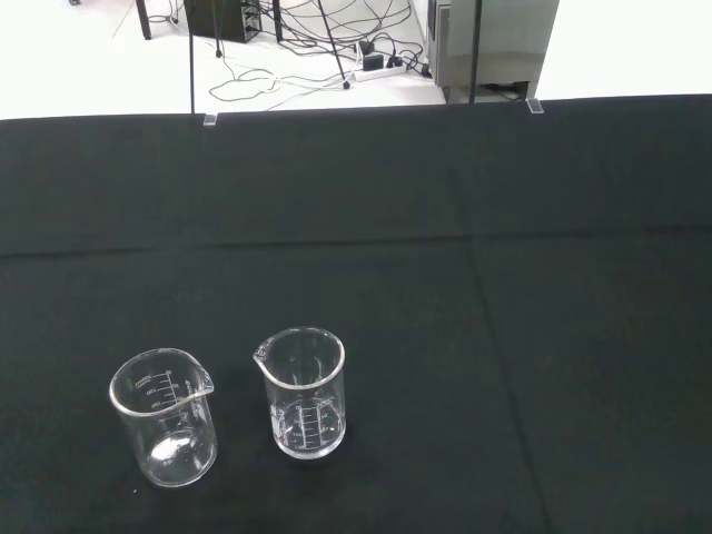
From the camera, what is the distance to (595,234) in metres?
0.810

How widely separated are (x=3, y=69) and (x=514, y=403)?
2808 millimetres

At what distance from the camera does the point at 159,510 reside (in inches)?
21.39

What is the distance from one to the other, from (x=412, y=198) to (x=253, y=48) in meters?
2.311

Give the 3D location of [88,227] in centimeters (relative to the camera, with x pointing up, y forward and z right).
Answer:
(4.9, 82.8, -32.7)

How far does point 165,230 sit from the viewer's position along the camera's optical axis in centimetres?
82.2

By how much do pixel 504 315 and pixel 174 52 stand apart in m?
2.549

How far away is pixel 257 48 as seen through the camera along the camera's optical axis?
2.949 metres

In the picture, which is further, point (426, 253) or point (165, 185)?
point (165, 185)

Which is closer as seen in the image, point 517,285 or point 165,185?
point 517,285

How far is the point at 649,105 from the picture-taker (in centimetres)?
105.4

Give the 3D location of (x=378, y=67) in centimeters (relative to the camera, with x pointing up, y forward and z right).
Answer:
(82.6, 279.7, 8.0)

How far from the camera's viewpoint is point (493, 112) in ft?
3.421

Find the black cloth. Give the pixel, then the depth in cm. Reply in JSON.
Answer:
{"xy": [579, 334], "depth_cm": 68.5}

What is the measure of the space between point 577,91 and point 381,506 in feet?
5.695

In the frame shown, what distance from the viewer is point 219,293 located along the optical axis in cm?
73.7

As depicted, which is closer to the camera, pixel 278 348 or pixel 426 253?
pixel 278 348

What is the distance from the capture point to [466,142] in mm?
974
